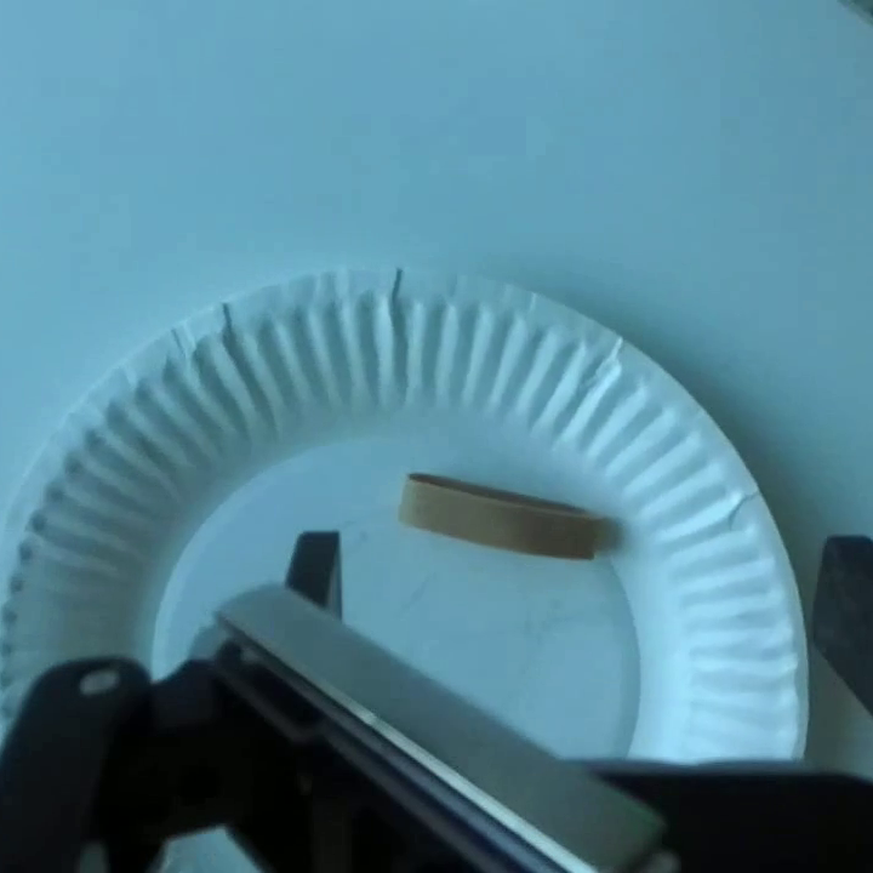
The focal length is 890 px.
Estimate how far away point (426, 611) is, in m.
0.26
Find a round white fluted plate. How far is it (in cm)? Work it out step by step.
Position in the image: (364, 377)
Edges: (13, 506), (770, 520)
Size in the image = √((770 - 13)² + (520 - 506)²) = 757 px
Real size ≈ 21.3 cm
Distance = focal length · real size / size in the image = 890 · 21.3 / 757 = 25.0 cm
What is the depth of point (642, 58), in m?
0.23
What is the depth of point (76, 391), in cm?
25.3
